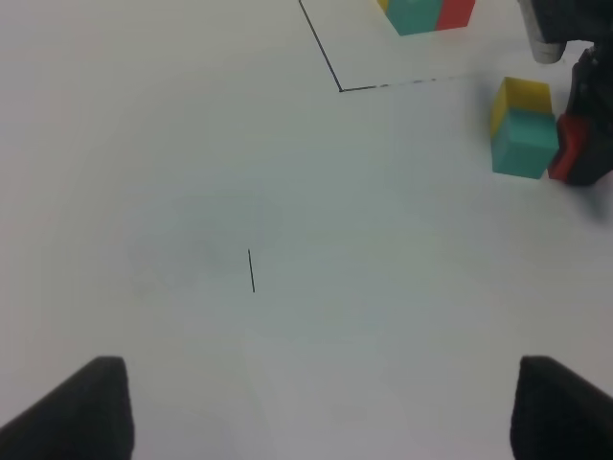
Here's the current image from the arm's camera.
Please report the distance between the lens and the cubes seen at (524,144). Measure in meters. 0.464 m
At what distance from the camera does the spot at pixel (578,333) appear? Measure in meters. 0.408 m
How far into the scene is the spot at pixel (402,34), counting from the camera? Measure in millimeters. 594 mm
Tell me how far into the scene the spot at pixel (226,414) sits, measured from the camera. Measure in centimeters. 35.7 cm
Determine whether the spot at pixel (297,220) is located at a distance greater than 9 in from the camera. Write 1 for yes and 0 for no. 1
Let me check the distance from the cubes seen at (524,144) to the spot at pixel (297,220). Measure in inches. 7.5 in
